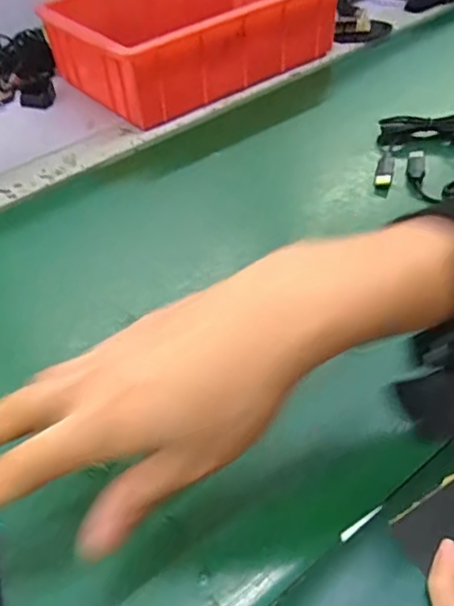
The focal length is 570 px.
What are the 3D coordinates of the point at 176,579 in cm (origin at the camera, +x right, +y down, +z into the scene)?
(-2.5, 13.9, 28.3)

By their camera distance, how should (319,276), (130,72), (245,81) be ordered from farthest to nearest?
1. (245,81)
2. (130,72)
3. (319,276)

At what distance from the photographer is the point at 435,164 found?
0.519 metres

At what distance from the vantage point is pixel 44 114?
641 millimetres

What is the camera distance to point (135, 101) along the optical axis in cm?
57.1

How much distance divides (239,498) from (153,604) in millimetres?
68

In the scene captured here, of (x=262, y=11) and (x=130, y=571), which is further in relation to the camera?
(x=262, y=11)

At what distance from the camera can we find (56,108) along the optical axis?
0.643 metres

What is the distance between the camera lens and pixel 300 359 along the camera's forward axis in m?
0.225

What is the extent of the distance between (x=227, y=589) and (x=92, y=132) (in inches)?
18.51

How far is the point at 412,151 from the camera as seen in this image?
0.535 metres

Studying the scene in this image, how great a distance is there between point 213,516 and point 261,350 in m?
0.123

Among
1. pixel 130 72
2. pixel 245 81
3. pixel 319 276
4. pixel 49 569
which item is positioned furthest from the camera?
pixel 245 81

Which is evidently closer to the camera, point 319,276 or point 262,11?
point 319,276

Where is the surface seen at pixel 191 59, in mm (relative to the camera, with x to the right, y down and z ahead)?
(-36, -240, 577)

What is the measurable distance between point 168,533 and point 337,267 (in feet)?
0.543

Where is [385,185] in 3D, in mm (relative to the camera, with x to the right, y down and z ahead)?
(135, -99, 496)

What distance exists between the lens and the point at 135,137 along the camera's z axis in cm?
58.4

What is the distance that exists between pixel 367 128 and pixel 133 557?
0.459 metres

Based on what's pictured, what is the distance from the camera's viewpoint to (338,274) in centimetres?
23.1

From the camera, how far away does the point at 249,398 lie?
0.734ft

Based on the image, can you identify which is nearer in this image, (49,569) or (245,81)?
(49,569)

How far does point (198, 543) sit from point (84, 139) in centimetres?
43.2
